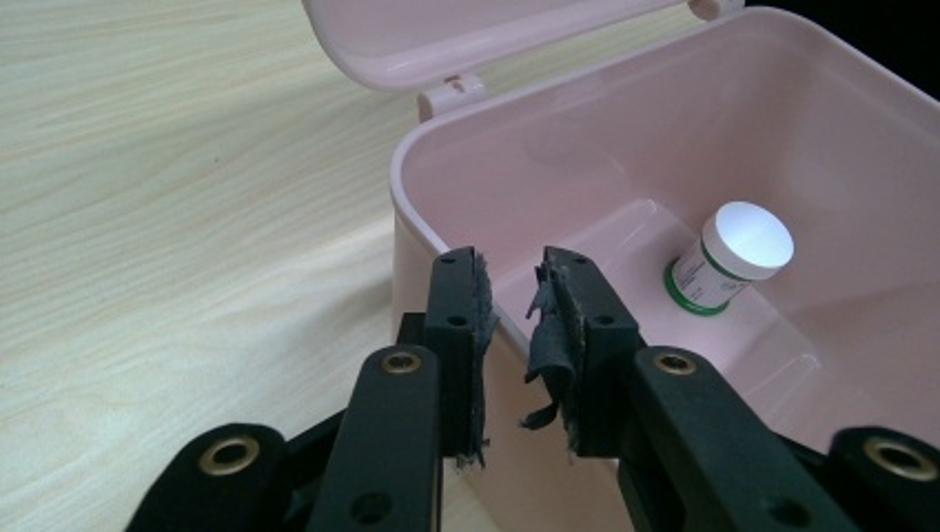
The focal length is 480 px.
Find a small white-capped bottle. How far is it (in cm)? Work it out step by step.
Position in the image: (741, 249)
Edges: (683, 305), (772, 216)
Apparent size = sqrt((772 - 683)**2 + (305 - 216)**2) = 126 px
Actual size ~ 6.4 cm
Depth = focal length * actual size / apparent size = 480 * 6.4 / 126 = 24.4 cm
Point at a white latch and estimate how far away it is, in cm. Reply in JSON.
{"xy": [462, 91], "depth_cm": 13.4}
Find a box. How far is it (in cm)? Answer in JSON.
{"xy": [593, 162], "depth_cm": 22.7}
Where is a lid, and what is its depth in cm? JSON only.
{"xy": [400, 43], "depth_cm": 13.8}
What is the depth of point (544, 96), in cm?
16.3
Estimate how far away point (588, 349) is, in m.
0.076
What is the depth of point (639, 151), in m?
0.252
